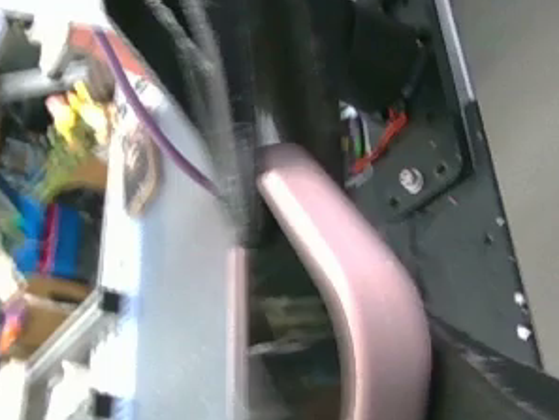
- closest to lens, the surface at [155, 46] or the surface at [486, 191]: surface at [155, 46]
- real distance the surface at [311, 104] to the surface at [155, 46] (centimeters): 4.8
- range to the surface at [134, 240] (centimeters): 84.3
- the surface at [6, 217] distance from viewpoint (centimeters): 337.9
- farther one between the surface at [322, 174] and the surface at [358, 362]: surface at [322, 174]
- camera range to the surface at [311, 104] (centimeters): 14.4
